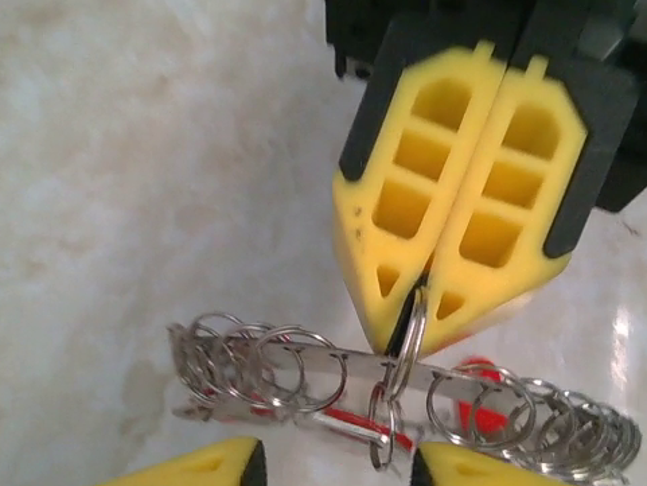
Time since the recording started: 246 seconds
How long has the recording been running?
246 seconds

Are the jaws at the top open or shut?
shut

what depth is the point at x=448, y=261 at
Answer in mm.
~106 millimetres

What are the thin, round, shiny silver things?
metal rings

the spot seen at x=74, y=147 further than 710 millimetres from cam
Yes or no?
no

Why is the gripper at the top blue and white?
It isn't blue and white; it's yellow and black.

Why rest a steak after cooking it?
Resting helps the meat keep its juices when it is cut.

